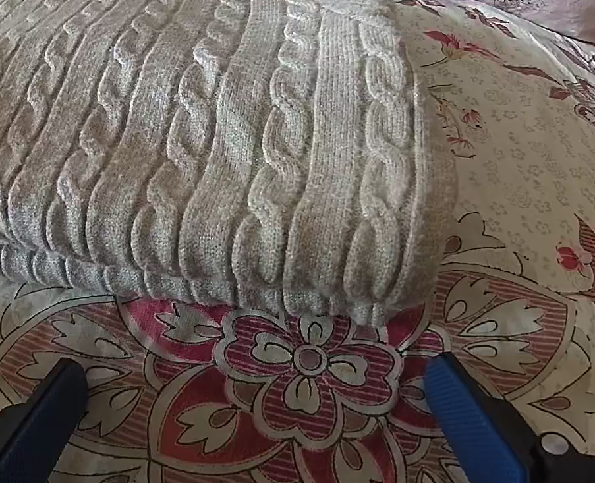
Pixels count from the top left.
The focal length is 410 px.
[INFO] farthest of point (303, 39) and point (466, 3): point (466, 3)
[INFO] 3D distance between point (356, 5) and point (538, 381): 0.15 metres
[INFO] point (356, 5) or point (188, 379) in front: point (188, 379)
[INFO] point (538, 381) depth: 0.11 metres
[INFO] point (290, 295) distance to camera: 0.11 metres
[INFO] point (431, 408) observed depth: 0.11 metres
[INFO] d(point (303, 39), point (431, 408)): 0.12 metres
